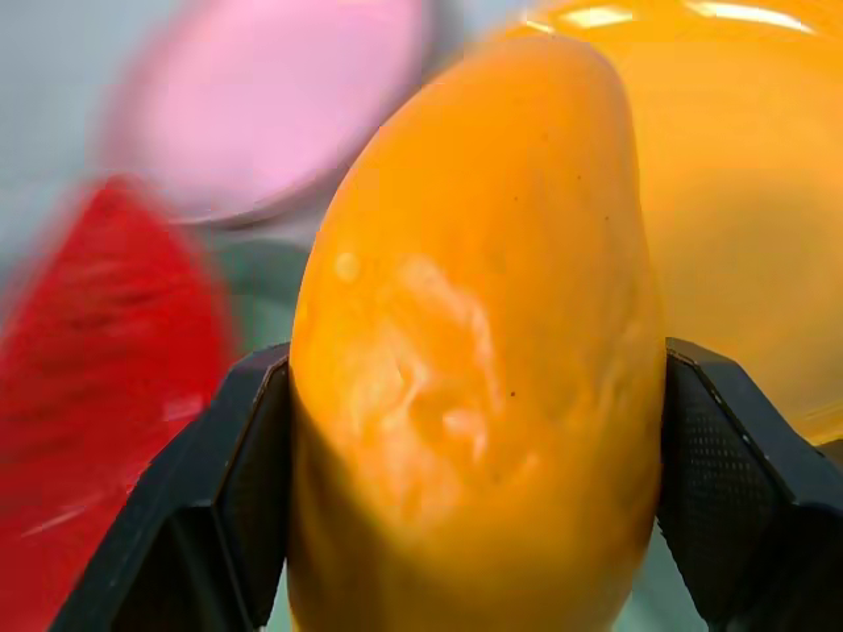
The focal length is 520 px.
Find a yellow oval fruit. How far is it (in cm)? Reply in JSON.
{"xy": [478, 356], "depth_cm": 6.2}
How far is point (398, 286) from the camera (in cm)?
6.6
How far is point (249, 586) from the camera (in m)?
0.062
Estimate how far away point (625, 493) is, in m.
0.068
